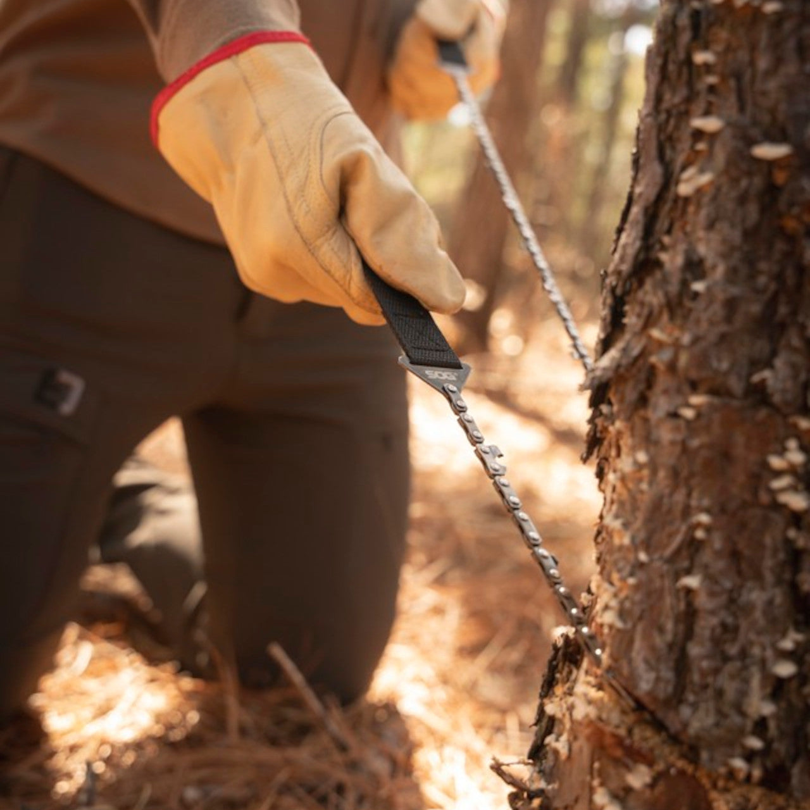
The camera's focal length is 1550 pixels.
Please tell me the depth of the black handle at top near (411, 324) as seen from the camera.
(A) 451 millimetres
(B) 818 millimetres
(C) 1483 millimetres
=> (B)
What is the Euclidean distance between the tan leather glove near (300, 180) and the black handle at top near (411, 324)?
(A) 109 millimetres
(B) 53 millimetres
=> (A)
Which is closer: the spot at pixel (690, 265), the glove cuff near (214, 60)?
(A) the spot at pixel (690, 265)
(B) the glove cuff near (214, 60)
=> (A)
what depth is the tan leather glove near (300, 180) at
(A) 857 millimetres
(B) 1487 millimetres
(C) 4477 millimetres
(D) 2580 millimetres
=> (A)
How far does the camera sit from the spot at pixel (764, 366)?
(A) 130 millimetres
(B) 740 millimetres
(C) 414 millimetres
(D) 232 millimetres
=> (B)
